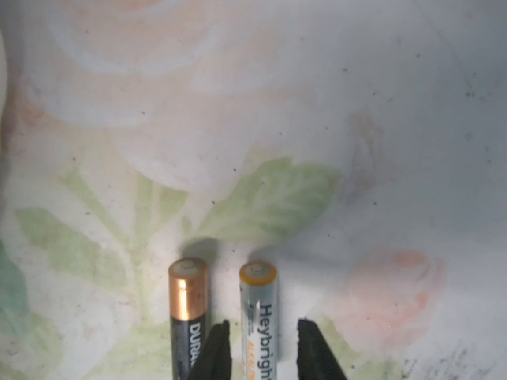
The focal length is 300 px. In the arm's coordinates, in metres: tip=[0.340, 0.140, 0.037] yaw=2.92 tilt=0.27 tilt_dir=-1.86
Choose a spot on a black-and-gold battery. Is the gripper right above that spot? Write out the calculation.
Black-and-gold battery: pixel (187, 304)
Where the gripper would land: (255, 307)
Offset right in the picture ~ -0.024 m
Offset up in the picture ~ 0.002 m
Picture right, in the arm's axes = (cos(yaw), sin(yaw)) = (cos(2.92), sin(2.92)) = (-0.976, 0.220)
Picture up, in the arm's axes = (-sin(yaw), cos(yaw)) = (-0.220, -0.976)
Move = offset right * picture right + offset up * picture up = -0.024 * (-0.976, 0.220) + 0.002 * (-0.220, -0.976) = (0.023, -0.007) m
Target = tip + move = (0.340, 0.140) + (0.023, -0.007) = (0.363, 0.133) m
Distance to move = sqrt(0.023**2 + (-0.007)**2) = 0.024 m
Lined up (within 0.02 m)? 0.024 >= 0.02, so no
